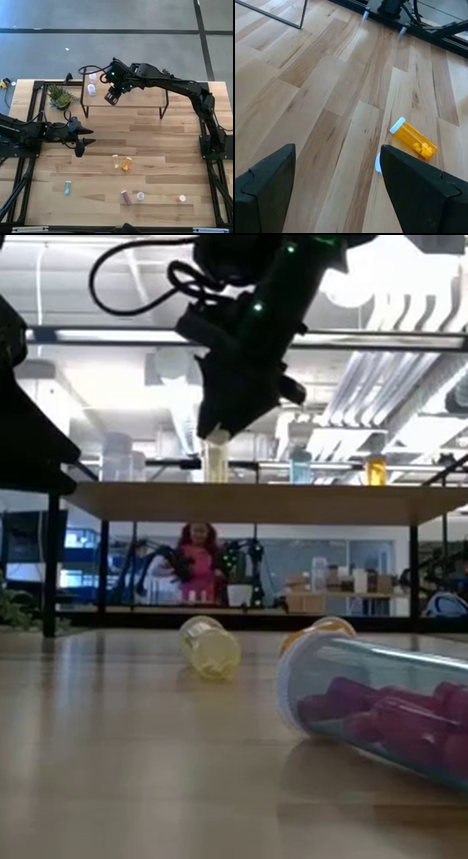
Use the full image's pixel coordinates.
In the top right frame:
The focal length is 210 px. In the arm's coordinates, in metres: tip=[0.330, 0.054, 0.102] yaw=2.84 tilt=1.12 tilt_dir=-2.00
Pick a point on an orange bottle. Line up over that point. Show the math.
Orange bottle: pixel (413, 137)
Spot straight below the gripper: (302, 225)
Gap right in the picture ≈ 0.140 m
Gap up in the picture ≈ 0.113 m
Picture right, in the arm's axes = (cos(yaw), sin(yaw)) = (cos(2.84), sin(2.84)) = (-0.955, 0.297)
Picture up, in the arm's axes = (-sin(yaw), cos(yaw)) = (-0.297, -0.955)
Move = gap right × picture right + gap up × picture up = 0.140 × (-0.955, 0.297) + 0.113 × (-0.297, -0.955) = (-0.167, -0.066) m
Goal = tip + move = (0.330, 0.054) + (-0.167, -0.066) = (0.163, -0.012) m
Distance to move = √((-0.167)² + (-0.066)²) = 0.180 m
Lined up to begin with (within 0.02 m)? 0.180 ≥ 0.02, so no
